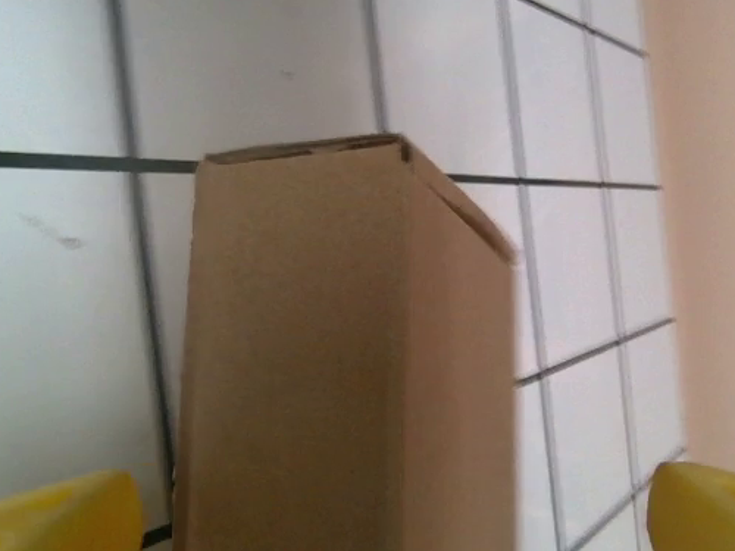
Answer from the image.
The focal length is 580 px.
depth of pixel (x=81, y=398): 144 mm
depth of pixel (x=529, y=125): 308 mm
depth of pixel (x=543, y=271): 306 mm
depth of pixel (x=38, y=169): 141 mm
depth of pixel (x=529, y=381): 289 mm
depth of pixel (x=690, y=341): 452 mm
